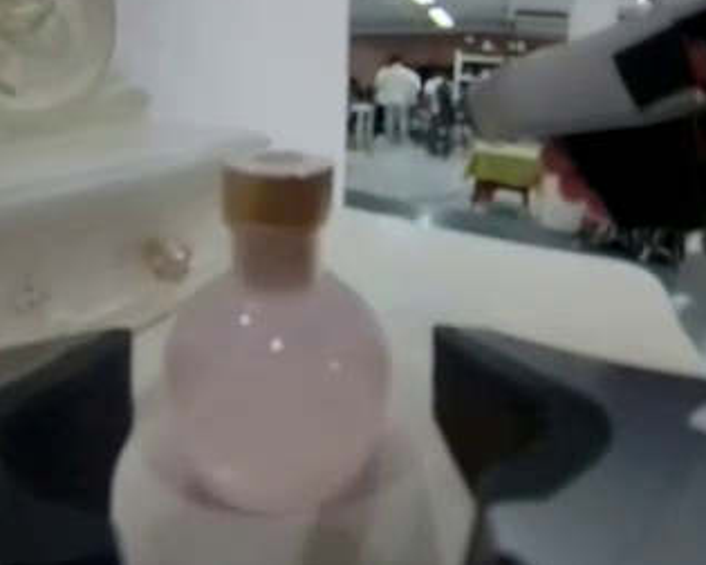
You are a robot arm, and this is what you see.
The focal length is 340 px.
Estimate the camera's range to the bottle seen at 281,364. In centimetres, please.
8.6 cm
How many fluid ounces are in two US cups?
Two US cups hold 16 US fluid ounces.
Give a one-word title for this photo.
Bottle
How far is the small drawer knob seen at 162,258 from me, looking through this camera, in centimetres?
14.9 cm
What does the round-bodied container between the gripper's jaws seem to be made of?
It seems to be made of clear or tinted glass, or a similar see-through plastic.
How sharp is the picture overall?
Rather soft and blurry
